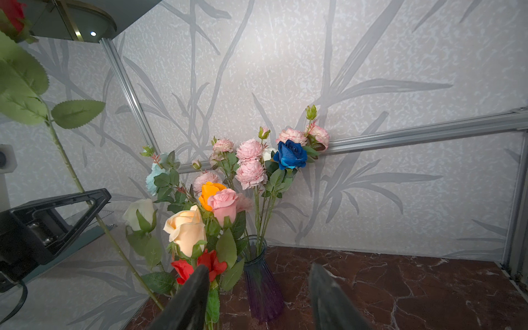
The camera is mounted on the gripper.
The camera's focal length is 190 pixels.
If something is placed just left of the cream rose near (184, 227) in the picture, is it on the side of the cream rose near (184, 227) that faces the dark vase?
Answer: no
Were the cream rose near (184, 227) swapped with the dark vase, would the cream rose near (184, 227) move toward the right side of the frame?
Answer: yes
